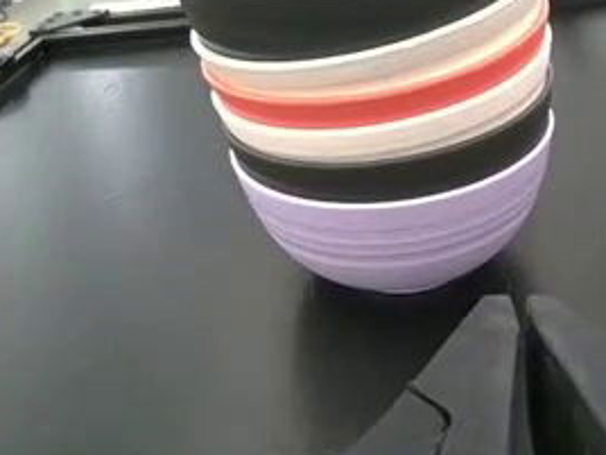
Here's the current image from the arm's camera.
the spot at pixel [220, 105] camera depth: 31.0 centimeters.
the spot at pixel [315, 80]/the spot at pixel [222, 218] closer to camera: The spot at pixel [315, 80].
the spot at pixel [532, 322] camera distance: 9.2 centimeters.
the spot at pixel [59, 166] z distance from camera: 55.2 centimeters.
